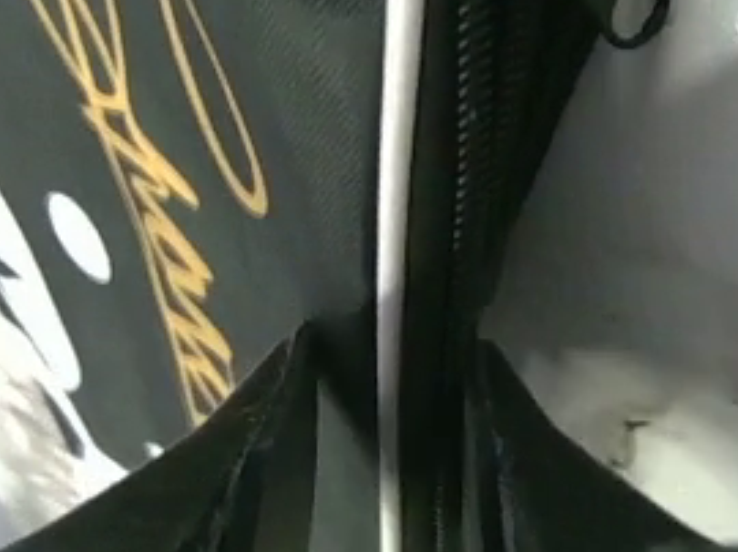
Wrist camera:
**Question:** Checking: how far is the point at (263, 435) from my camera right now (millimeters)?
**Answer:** 108

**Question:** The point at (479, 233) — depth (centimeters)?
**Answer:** 11

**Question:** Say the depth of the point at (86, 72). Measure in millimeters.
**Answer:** 161

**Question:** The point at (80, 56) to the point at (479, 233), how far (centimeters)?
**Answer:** 8

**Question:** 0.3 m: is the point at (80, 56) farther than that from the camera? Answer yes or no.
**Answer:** No.

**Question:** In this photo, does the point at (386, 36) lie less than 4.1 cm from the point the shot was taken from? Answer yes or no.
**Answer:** No.

